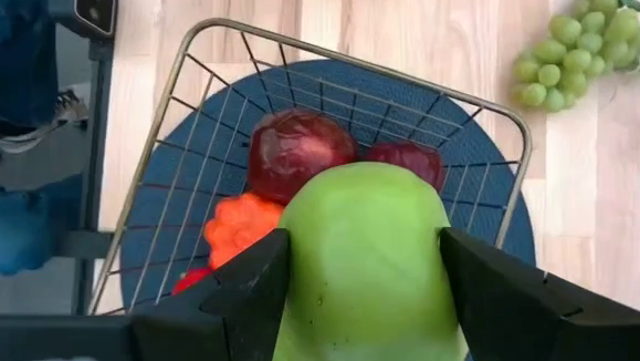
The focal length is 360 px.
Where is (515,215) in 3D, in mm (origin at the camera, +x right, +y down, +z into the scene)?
(177, 32, 318)

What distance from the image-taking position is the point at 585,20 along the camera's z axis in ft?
0.95

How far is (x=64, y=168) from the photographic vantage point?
1.11m

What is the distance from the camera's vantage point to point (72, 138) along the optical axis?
3.625 ft

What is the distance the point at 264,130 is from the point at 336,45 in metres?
0.13

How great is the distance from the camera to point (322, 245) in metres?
0.10

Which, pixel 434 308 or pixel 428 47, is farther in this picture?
pixel 428 47

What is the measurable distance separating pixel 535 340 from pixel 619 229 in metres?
0.35

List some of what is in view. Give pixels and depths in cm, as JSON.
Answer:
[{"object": "green pear", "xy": [363, 269], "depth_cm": 9.1}]

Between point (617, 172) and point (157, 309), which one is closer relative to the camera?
point (157, 309)

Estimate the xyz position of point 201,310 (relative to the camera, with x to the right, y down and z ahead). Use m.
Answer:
(-0.020, 0.021, 0.059)

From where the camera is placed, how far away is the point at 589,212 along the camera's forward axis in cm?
31.8

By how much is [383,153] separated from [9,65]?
2.860ft

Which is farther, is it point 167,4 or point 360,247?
point 167,4

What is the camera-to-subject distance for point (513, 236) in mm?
318

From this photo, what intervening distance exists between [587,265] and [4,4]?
0.92 m

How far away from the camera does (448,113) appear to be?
329 mm

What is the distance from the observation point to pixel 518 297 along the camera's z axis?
66 mm
